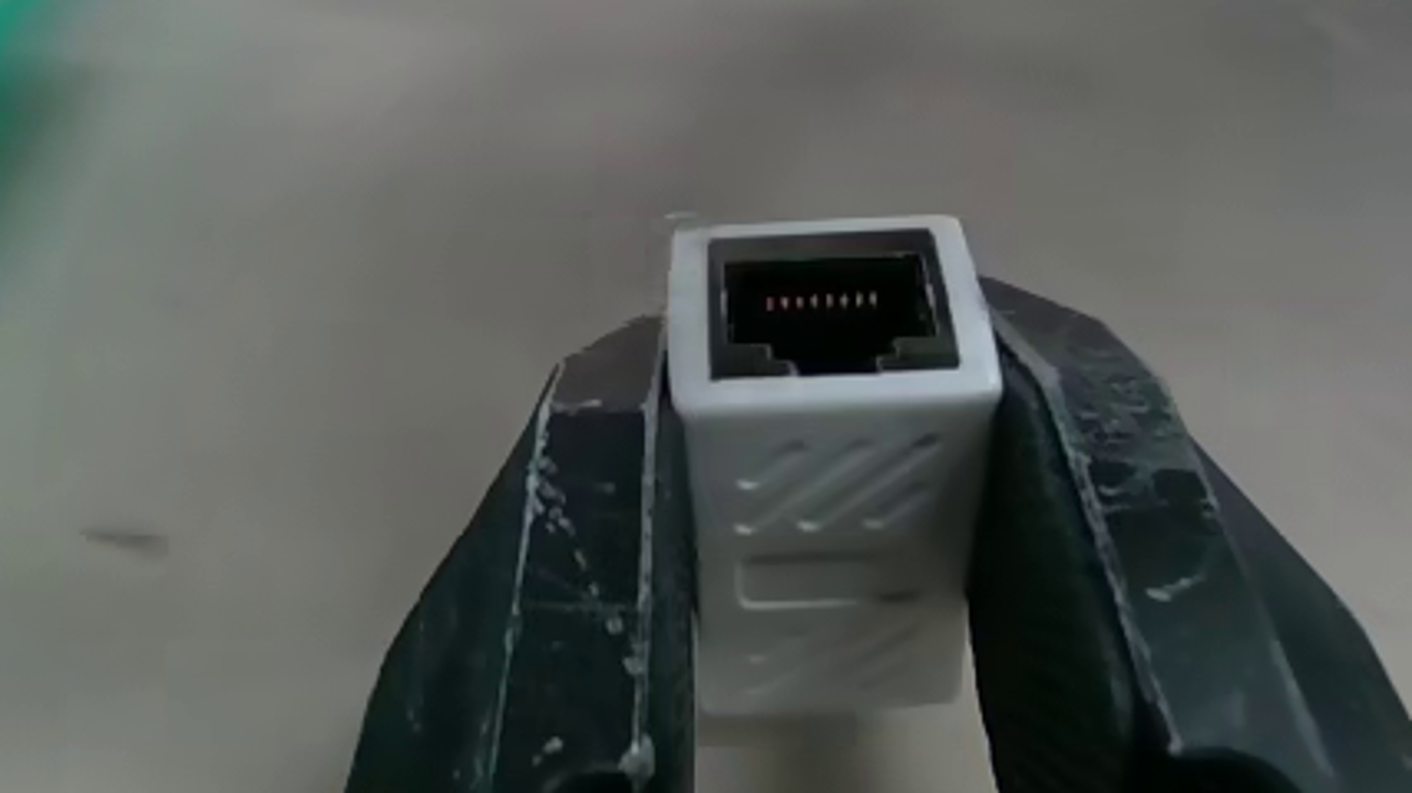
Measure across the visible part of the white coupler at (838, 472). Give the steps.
Physical size ≈ 3.6 cm
Edges: (825, 223), (852, 711)
Size in pixels = √((852 - 825)² + (711 - 223)²) = 489 px
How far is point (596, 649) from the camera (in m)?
0.062
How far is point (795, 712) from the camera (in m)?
0.096
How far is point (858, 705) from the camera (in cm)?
9.5
